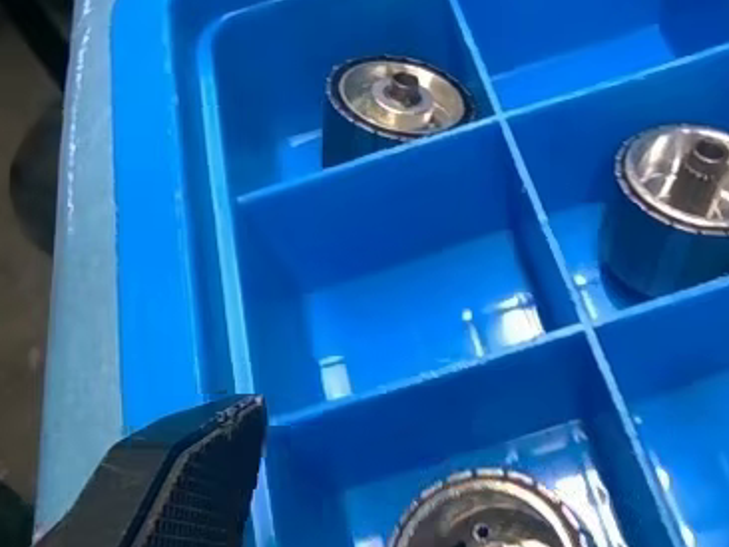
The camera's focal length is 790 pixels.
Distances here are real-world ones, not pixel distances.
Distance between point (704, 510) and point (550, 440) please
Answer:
3.1 cm
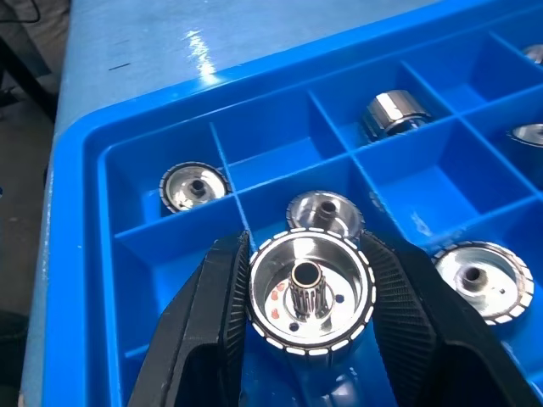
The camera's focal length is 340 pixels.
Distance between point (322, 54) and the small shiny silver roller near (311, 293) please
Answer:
12.8 cm
